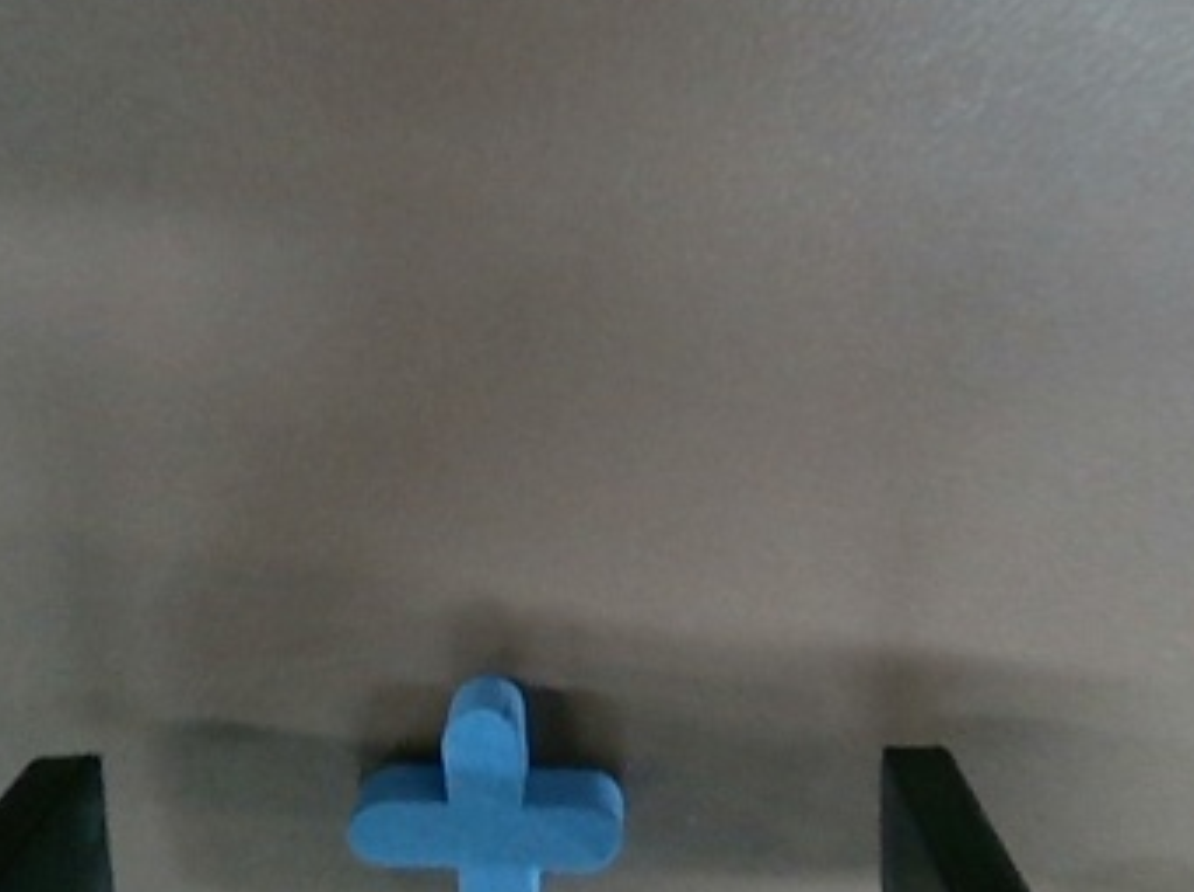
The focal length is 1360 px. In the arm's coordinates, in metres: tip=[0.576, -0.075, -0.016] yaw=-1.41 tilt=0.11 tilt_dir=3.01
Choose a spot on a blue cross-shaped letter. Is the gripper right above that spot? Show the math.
Blue cross-shaped letter: at (484, 816)
Where the gripper would land: (493, 781)
Offset right in the picture: about 0.001 m
Offset up in the picture: about 0.007 m (as if seen from straight overhead; perspective puts the point's pixel below the landing spot)
Picture right, in the arm's axes = (cos(yaw), sin(yaw)) = (cos(-1.41), sin(-1.41)) = (0.160, -0.987)
Picture up, in the arm's axes = (-sin(yaw), cos(yaw)) = (0.987, 0.160)
Move = offset right * picture right + offset up * picture up = 0.001 * (0.160, -0.987) + 0.007 * (0.987, 0.160) = (0.007, 0.000) m
New position = tip + move = (0.576, -0.075) + (0.007, 0.000) = (0.583, -0.075) m
Distance to move = sqrt(0.007^2 + 0.000^2) = 0.007 m
Lined up (within 0.02 m)? 0.007 < 0.02, so yes
